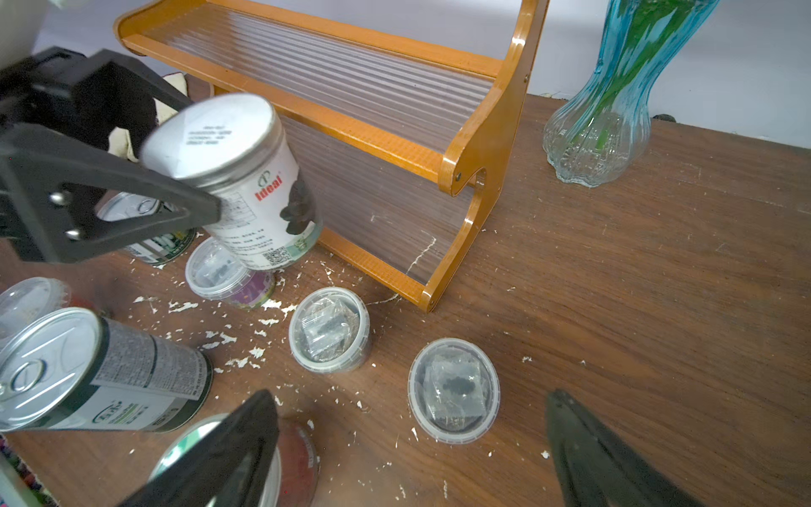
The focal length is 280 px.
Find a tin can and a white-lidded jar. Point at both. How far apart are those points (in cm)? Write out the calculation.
Tin can: pixel (88, 374), depth ~ 18.9 cm
White-lidded jar: pixel (327, 333), depth ~ 24.8 cm
Difference in the image plane ~ 14.3 cm
Depth difference = 24.8 - 18.9 = 5.9 cm
Total distance = sqrt(difference in the image plane**2 + depth difference**2) = sqrt(14.3**2 + 5.9**2) = 15.5 cm
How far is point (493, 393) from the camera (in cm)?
21.1
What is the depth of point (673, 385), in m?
0.259
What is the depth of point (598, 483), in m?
0.074
